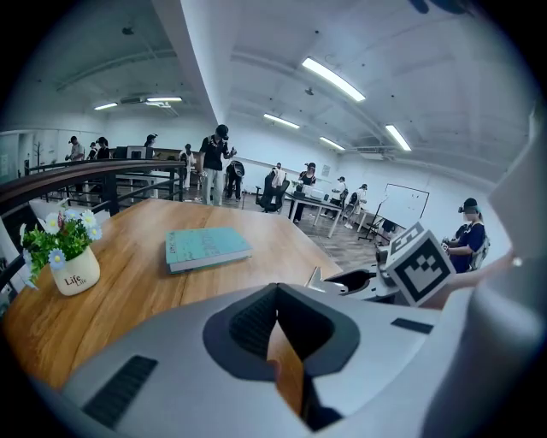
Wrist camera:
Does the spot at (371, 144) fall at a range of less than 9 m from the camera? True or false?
true
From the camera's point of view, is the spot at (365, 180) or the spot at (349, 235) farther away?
the spot at (365, 180)
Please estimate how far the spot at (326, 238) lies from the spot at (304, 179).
approximately 1.4 m
